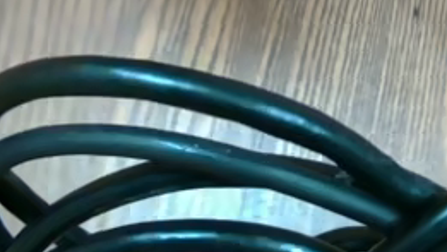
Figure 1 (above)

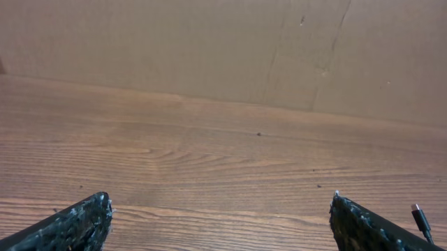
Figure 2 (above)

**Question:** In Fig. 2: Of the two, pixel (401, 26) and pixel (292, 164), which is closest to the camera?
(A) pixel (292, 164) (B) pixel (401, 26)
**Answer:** A

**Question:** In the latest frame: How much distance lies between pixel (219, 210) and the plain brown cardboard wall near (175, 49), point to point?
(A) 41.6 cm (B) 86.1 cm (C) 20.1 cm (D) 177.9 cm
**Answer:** A

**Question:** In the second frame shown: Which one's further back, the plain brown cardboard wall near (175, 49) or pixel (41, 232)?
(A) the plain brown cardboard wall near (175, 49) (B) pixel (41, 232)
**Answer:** A

